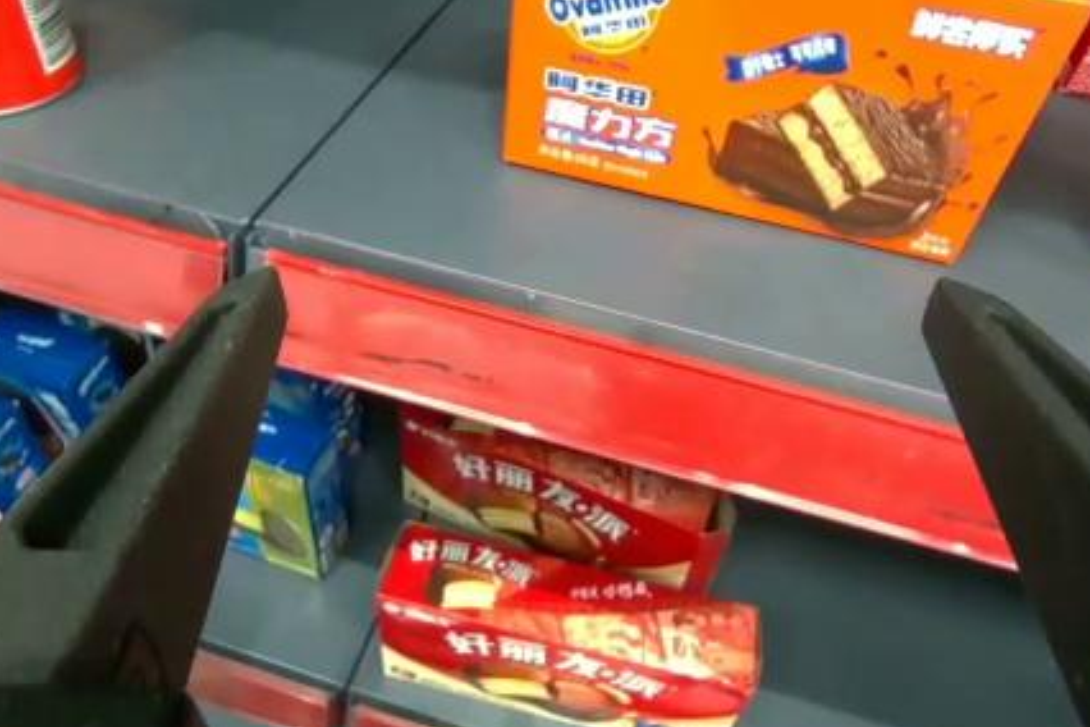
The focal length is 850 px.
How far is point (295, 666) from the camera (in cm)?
60.5
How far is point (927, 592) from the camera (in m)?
0.696
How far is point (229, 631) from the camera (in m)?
0.619
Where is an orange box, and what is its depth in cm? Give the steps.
Position in the image: (799, 55)
Edges: (516, 10), (1035, 114)
Span in the image = sqrt((1035 - 516)^2 + (114 - 10)^2) = 529 px
Real span ≈ 17.7 cm
Distance from the camera = focal length * real span / span in the image = 850 * 17.7 / 529 = 28.4 cm
